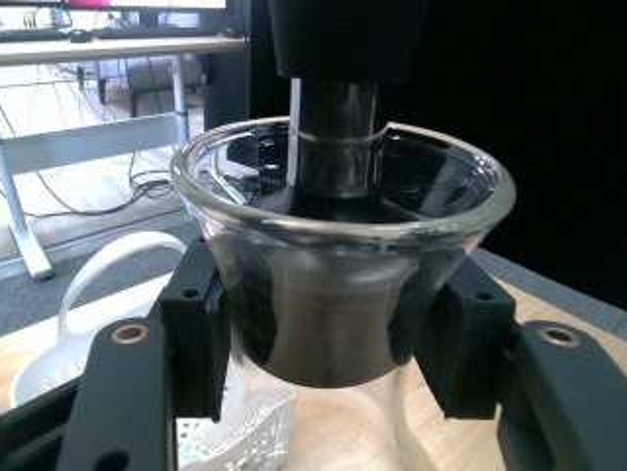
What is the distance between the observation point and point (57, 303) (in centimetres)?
131.2

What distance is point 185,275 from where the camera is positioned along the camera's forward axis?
0.263 ft

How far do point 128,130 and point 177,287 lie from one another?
1.93 metres

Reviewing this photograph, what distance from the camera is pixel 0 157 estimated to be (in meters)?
1.46

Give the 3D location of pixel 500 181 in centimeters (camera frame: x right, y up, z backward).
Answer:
(3.1, 0.9, -7.3)

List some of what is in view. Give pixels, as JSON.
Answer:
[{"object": "dark plunger", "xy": [334, 118]}, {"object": "glass carafe", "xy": [341, 295]}]

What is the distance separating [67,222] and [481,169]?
198.5 cm

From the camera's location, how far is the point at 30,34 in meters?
1.27

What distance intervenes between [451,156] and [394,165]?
12mm

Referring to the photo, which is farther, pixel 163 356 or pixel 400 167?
pixel 400 167

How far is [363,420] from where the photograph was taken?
8.1 centimetres

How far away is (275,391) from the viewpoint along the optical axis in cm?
8.0

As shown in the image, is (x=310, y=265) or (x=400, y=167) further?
(x=400, y=167)

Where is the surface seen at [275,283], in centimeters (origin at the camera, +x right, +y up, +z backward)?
(-0.6, -0.8, -6.6)

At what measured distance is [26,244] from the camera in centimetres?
150.7

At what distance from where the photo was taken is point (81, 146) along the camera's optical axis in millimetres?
1666

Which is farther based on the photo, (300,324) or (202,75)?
(202,75)
